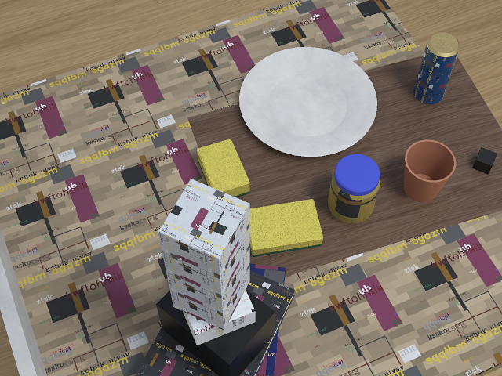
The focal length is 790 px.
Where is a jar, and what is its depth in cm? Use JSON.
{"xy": [354, 188], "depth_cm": 117.9}
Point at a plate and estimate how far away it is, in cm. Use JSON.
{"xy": [307, 101], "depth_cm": 138.2}
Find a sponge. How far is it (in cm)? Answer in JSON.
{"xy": [223, 168], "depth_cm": 127.4}
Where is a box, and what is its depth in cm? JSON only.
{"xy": [207, 252], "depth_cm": 81.1}
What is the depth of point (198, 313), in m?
0.97
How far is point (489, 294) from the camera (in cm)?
120.0
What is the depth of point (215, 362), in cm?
104.0
